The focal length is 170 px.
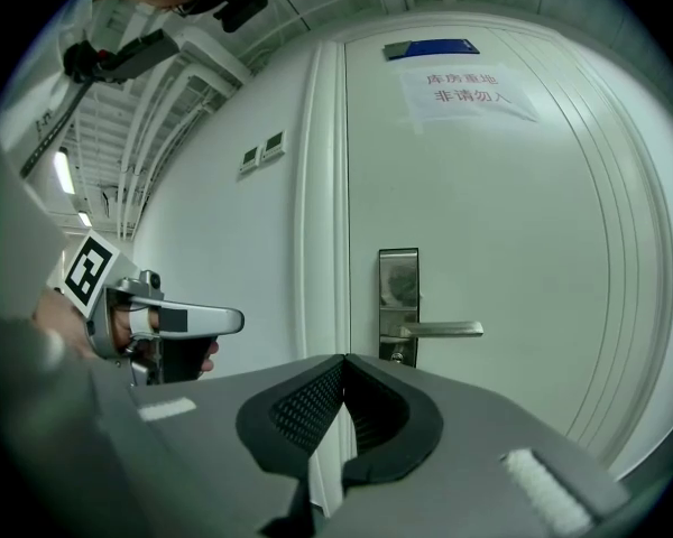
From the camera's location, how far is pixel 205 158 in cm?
68.3

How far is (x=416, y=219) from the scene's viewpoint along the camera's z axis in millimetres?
273

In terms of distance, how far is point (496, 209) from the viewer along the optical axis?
210 mm

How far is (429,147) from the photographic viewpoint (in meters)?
0.259

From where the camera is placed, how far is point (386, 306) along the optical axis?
28.4cm

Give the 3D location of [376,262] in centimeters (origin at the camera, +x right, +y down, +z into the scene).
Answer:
(7.3, -1.1, 30.4)

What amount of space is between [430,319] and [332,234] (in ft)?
0.791

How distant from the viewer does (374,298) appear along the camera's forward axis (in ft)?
0.997

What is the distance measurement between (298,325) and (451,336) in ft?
0.911

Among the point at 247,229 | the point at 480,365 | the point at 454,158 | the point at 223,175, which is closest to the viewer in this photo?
the point at 480,365

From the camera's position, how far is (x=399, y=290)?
0.902ft

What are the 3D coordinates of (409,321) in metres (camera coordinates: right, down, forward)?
(0.123, 0.088, 0.263)

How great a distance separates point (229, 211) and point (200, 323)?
0.515 meters

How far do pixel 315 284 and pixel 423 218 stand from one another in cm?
23.7

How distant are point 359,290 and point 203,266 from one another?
645 millimetres

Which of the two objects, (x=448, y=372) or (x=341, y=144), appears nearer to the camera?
(x=448, y=372)

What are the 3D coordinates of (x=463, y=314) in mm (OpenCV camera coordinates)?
(210, 75, 233)

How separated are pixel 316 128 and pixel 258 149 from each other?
0.234m

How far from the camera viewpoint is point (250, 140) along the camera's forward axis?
49.1 cm

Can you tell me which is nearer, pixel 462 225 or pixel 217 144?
pixel 462 225

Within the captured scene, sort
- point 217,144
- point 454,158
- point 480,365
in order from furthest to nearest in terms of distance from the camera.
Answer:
point 217,144 > point 454,158 > point 480,365

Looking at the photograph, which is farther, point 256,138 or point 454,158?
point 256,138

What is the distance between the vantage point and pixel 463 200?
0.235 metres
